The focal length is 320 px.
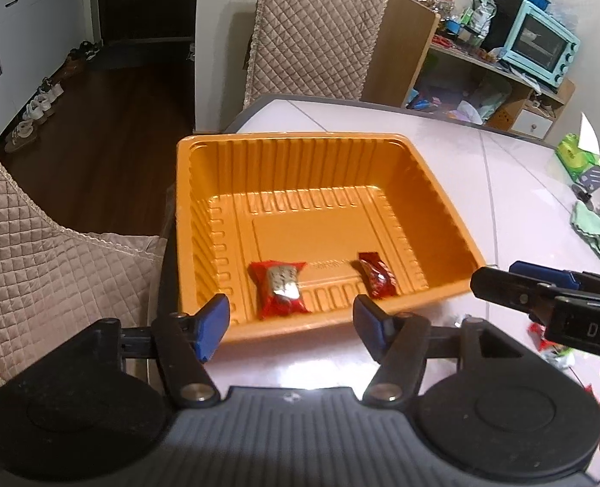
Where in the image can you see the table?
(450,158)

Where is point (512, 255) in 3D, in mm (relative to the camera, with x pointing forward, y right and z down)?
(394, 310, 22)

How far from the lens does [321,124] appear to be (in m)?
0.479

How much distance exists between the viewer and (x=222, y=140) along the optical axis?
0.313 metres

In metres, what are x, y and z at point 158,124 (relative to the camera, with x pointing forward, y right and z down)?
(1.559, -0.780, -0.648)

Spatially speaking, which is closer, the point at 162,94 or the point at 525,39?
the point at 525,39

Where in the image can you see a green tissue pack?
(575, 157)

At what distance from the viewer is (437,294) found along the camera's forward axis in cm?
25.0

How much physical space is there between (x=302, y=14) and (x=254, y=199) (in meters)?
0.863

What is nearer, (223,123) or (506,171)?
(506,171)

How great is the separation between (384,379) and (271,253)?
0.262 metres

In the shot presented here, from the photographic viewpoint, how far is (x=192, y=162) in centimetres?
30.1

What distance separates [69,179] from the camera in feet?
4.075

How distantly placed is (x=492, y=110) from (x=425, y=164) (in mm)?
1210

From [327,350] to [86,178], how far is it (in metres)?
1.488

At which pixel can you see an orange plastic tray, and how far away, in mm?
(197, 226), 267 mm

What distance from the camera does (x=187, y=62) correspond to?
2.026 m

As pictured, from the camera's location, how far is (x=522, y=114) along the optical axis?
108.1 cm

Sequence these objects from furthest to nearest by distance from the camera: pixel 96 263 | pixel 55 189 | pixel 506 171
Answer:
1. pixel 55 189
2. pixel 96 263
3. pixel 506 171

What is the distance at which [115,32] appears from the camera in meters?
2.058

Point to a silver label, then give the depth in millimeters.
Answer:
[281,288], 266 millimeters
